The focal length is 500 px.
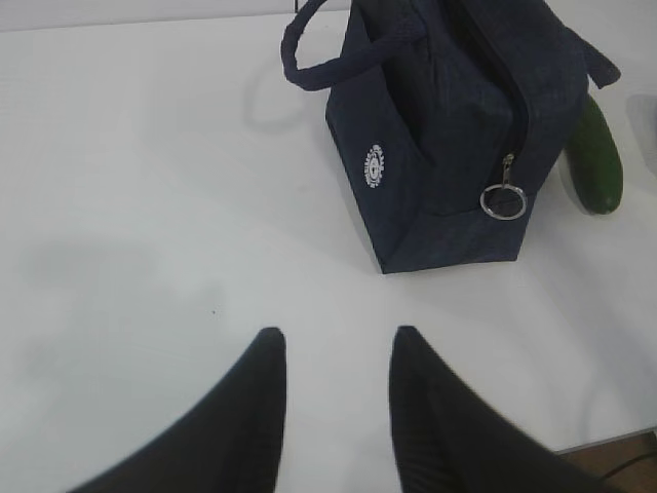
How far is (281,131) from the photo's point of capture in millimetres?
500

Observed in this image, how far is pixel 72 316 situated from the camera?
1.194ft

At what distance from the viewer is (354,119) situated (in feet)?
1.40

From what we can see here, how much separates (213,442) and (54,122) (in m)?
0.50

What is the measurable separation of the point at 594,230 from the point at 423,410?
16.64 inches

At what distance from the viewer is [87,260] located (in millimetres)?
394

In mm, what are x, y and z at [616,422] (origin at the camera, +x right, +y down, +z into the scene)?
(194, 130, 343)

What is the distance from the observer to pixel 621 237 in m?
0.44

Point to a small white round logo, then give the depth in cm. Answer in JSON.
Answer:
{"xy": [374, 166], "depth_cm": 39.4}

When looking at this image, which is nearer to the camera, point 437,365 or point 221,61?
point 437,365

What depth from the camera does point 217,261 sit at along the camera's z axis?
1.318 feet

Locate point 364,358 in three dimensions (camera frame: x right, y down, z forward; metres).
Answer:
(0.026, 0.092, 0.359)

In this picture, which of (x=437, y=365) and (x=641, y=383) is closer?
(x=437, y=365)

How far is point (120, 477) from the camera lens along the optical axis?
0.06 meters

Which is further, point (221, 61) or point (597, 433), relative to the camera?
point (221, 61)

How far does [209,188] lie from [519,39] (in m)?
0.27

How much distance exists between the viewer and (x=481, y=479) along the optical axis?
63 millimetres

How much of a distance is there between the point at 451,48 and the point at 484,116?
0.05m
